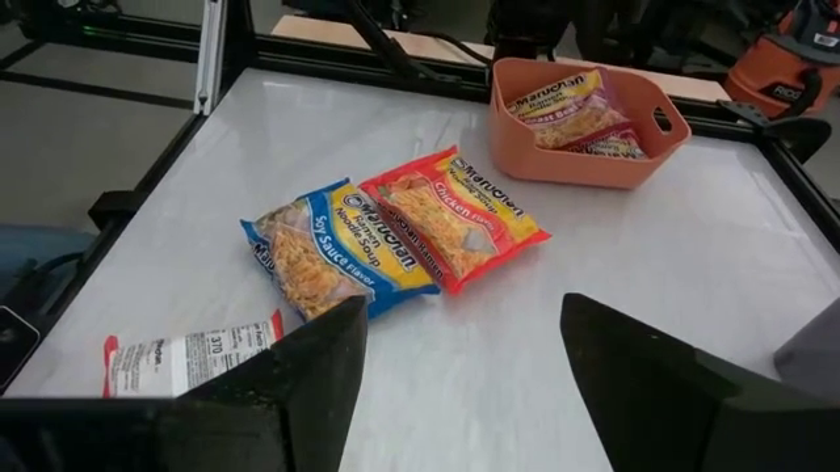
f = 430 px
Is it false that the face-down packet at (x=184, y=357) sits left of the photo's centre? no
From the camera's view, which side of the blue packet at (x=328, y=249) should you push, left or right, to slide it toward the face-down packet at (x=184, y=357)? right
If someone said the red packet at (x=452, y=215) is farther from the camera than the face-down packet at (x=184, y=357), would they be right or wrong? right
